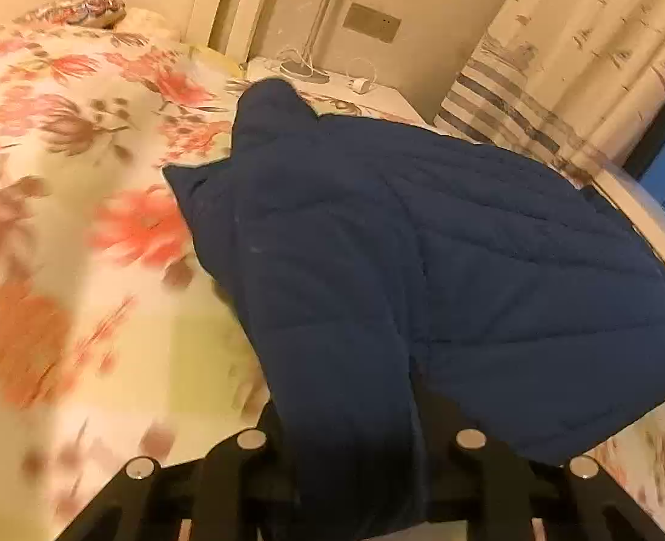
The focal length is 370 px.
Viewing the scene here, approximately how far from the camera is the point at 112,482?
0.201ft

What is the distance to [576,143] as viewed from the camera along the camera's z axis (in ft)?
2.02

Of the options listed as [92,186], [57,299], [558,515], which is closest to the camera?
[558,515]

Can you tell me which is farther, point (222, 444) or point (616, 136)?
point (616, 136)

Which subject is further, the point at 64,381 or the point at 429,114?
the point at 429,114

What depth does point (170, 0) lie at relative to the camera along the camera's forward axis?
791 millimetres

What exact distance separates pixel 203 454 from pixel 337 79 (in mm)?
1112

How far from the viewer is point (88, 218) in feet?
0.63

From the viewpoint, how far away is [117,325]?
16.2cm

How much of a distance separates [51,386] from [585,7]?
47.44 inches

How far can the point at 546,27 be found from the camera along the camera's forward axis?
740 mm

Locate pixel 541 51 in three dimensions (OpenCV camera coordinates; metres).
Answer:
(0.559, -0.613, 0.783)

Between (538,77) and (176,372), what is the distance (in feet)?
3.51

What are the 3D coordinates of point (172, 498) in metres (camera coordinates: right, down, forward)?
(-0.036, 0.049, 0.065)

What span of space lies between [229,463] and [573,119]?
2.899ft

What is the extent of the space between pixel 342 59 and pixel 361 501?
1.24m

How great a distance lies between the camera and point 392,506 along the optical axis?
3.26 inches

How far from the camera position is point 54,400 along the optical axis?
4.89 inches

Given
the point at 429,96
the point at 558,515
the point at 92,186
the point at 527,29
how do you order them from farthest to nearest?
the point at 429,96, the point at 527,29, the point at 92,186, the point at 558,515

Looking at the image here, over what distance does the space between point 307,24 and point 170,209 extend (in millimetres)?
1027

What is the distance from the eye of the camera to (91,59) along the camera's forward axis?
0.851ft

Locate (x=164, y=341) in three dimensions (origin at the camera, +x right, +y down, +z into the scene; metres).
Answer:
(-0.082, 0.034, 0.167)

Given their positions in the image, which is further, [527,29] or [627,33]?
[527,29]
